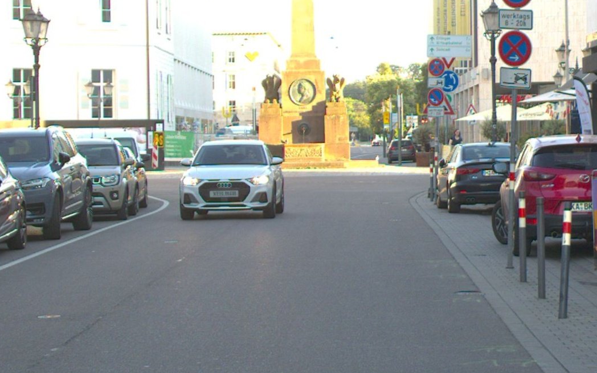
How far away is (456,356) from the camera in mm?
14003

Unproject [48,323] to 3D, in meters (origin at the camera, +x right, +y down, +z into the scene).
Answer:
(-2.08, 1.14, 16.46)

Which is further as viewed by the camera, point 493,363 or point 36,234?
point 36,234

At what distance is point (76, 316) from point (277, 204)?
757 inches

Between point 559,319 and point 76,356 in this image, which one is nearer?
point 76,356

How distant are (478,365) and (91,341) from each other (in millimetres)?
3289

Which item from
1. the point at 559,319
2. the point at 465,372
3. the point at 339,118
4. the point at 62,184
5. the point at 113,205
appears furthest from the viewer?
the point at 339,118

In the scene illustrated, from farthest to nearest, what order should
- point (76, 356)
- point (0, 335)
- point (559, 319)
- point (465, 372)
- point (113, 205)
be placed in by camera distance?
point (113, 205) > point (559, 319) > point (0, 335) > point (76, 356) > point (465, 372)

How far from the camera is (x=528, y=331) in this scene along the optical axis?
15555 mm

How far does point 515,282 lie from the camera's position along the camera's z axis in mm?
20568

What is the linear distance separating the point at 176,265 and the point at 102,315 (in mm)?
6135

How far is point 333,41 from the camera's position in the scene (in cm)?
7843

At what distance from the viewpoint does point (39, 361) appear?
1335cm

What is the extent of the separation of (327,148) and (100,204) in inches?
1757

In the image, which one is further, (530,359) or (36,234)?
(36,234)

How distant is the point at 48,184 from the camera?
29.7m

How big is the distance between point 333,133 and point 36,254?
171 ft

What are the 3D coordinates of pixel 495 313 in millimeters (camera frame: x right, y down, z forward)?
(1725, 1108, 17063)

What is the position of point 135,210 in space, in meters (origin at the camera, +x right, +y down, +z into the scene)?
(-3.10, 0.47, 37.24)

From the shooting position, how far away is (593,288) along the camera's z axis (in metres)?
19.9

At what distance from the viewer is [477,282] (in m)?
20.5

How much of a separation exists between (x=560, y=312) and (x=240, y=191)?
62.3ft

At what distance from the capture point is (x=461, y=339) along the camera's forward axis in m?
15.0
